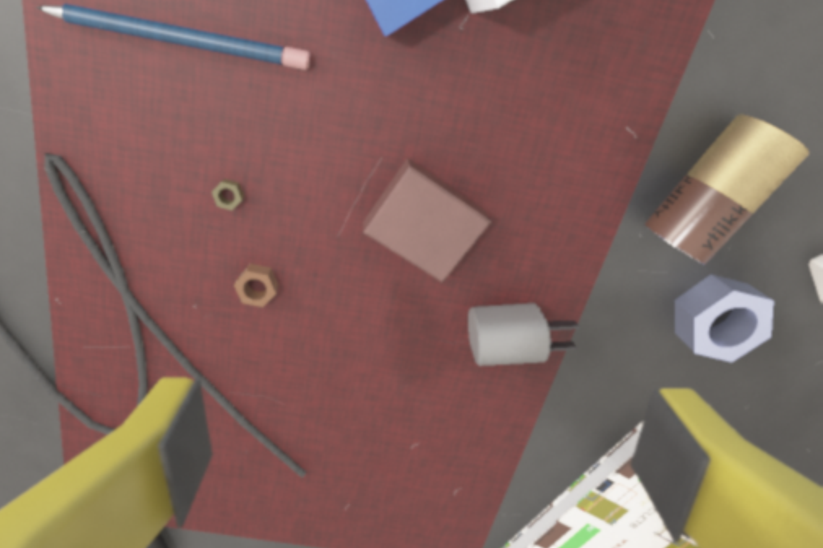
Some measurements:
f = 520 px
TCP-closest the nut near 252,295 or the block near 425,221: the block
the nut near 222,199 position wrt fingertips: left 91 millimetres, up 11 millimetres, forward 152 millimetres
the charger near 514,334 offset from the gripper tips along pointing direction: 127 millimetres
forward reach from the gripper tips to the pen near 179,34: 148 millimetres
the battery near 726,186 z distance from camera: 231 millimetres
remaining stroke from the fingertips to the point at 100,392: 154 millimetres
EE vertical move in image to aim at the pen near 179,34: up
